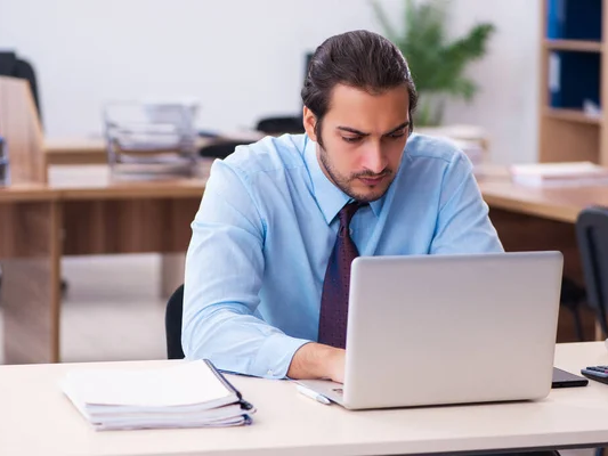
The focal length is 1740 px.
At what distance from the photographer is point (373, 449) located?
88.5 inches

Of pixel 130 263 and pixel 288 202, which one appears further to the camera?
pixel 130 263

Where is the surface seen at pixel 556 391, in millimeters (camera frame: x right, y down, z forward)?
(383, 249, 2640)

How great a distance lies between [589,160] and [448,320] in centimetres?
817

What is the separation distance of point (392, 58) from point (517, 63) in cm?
845

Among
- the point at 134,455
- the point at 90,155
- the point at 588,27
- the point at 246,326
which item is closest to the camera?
the point at 134,455

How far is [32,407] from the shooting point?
2.45m

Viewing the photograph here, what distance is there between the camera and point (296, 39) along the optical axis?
10.8 m

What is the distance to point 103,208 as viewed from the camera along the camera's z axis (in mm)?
6025

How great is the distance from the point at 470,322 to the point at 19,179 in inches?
142

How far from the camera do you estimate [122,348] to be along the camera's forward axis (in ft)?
23.5

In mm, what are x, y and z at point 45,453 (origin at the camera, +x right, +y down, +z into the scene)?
(-322, 280, 2154)

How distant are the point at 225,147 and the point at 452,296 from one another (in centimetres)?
393

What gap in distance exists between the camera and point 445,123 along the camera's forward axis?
36.7 ft

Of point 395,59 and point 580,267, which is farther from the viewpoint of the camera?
point 580,267

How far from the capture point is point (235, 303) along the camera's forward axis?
2.95m

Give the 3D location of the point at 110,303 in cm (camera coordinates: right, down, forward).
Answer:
(-96, 37, 854)

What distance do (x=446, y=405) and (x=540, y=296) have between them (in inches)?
8.1

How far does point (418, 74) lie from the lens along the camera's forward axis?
10.5 m

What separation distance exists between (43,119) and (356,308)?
798 centimetres

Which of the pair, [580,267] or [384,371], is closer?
[384,371]

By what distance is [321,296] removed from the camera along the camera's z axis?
10.3 ft

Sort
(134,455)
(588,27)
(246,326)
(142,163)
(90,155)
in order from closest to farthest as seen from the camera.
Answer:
(134,455), (246,326), (142,163), (90,155), (588,27)
